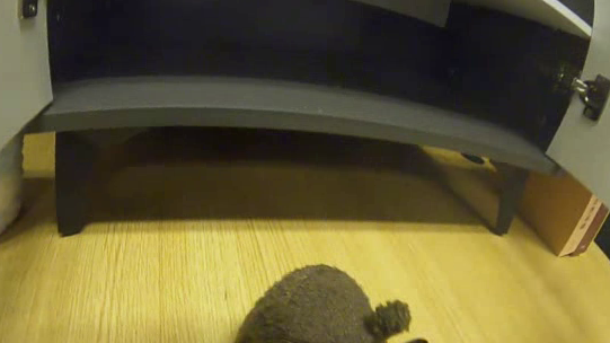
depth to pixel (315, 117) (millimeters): 256
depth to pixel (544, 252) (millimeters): 408
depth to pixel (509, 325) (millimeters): 272
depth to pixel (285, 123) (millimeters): 252
